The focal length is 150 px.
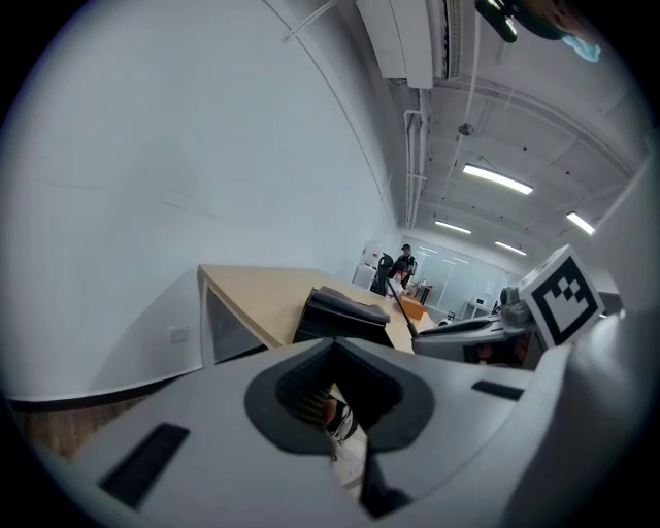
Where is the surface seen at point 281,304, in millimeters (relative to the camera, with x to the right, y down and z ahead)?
(-170, 135, 498)

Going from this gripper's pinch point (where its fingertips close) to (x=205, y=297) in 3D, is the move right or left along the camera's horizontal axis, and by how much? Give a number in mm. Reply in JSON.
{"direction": "left", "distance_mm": 557}

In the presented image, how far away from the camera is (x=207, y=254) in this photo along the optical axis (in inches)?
23.19

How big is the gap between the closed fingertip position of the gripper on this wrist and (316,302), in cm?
33.9

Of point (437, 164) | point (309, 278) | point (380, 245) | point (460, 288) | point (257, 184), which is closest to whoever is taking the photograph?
point (257, 184)

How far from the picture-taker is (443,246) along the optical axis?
454.5cm

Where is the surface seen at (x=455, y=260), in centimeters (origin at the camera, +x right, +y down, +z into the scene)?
(409.7, -13.5, 437.9)

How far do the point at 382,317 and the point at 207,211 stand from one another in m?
0.770

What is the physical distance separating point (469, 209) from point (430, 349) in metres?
5.707

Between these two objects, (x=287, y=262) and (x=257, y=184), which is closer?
(x=257, y=184)

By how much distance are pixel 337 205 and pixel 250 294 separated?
1.193 meters

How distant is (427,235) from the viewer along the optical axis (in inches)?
188.31

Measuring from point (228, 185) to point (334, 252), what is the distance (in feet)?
4.035

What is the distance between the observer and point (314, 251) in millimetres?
1327

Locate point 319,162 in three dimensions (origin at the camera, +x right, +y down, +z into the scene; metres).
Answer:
(-0.091, -0.737, 1.002)

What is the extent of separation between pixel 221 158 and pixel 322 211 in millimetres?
849

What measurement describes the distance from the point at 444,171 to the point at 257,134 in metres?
4.167

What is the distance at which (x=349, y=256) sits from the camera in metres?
2.077

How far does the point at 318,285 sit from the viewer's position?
89.0 centimetres

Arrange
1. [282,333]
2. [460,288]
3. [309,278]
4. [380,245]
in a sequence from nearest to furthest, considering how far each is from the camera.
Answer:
[282,333]
[309,278]
[380,245]
[460,288]

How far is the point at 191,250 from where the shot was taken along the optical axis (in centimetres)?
51.8

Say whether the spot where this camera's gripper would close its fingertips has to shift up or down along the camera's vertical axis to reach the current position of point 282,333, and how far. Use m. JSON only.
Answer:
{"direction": "down", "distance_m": 0.116}

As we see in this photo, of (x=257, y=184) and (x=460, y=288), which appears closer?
(x=257, y=184)

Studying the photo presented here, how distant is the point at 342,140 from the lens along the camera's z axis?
1.127 meters

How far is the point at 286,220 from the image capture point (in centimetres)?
94.1

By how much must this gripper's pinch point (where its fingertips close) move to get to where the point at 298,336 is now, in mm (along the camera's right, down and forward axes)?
(-78, 100, 198)

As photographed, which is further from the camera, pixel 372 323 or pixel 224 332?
pixel 224 332
